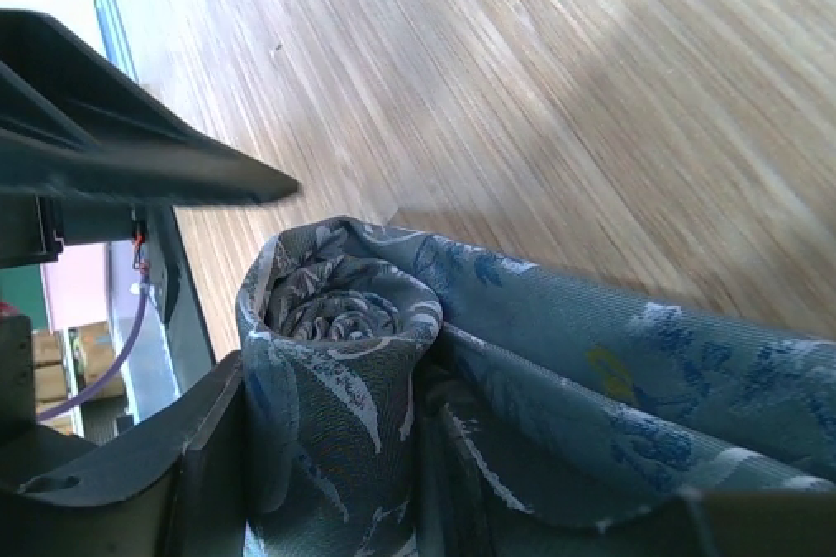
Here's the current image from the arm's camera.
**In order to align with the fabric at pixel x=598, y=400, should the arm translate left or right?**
right

